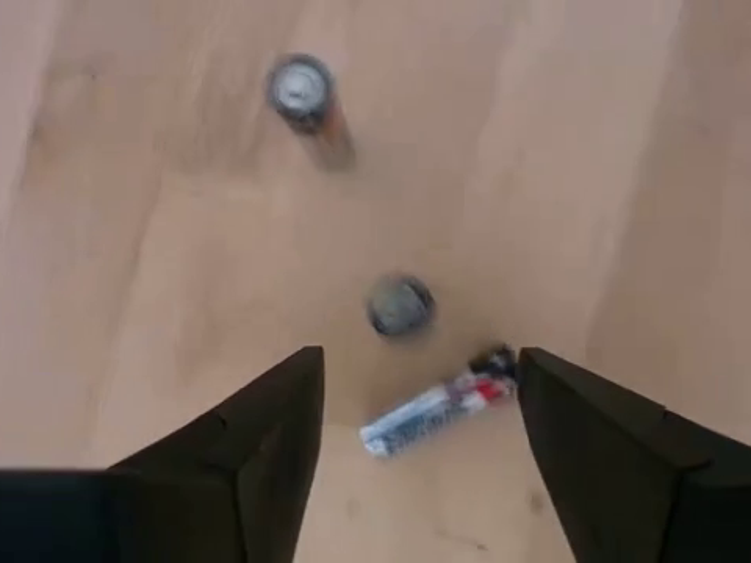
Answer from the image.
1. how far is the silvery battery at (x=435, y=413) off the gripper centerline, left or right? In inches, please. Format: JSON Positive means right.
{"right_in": 0.2}
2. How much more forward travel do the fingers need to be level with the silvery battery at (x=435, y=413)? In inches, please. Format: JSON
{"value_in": 1.1}
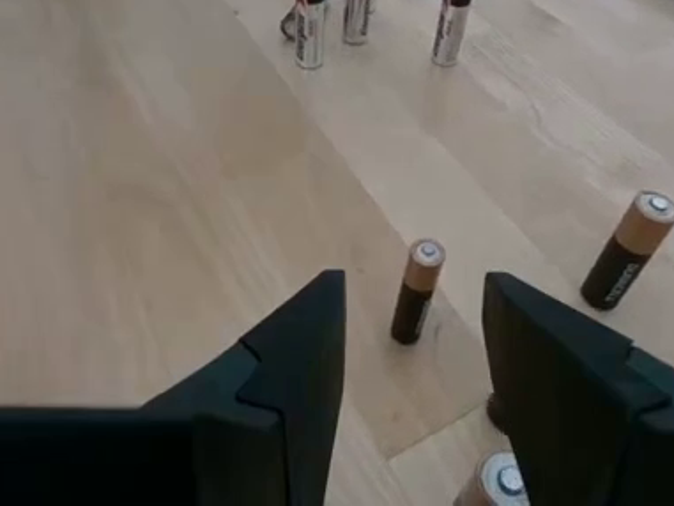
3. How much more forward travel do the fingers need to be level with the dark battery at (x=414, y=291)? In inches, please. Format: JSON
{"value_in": 1.9}
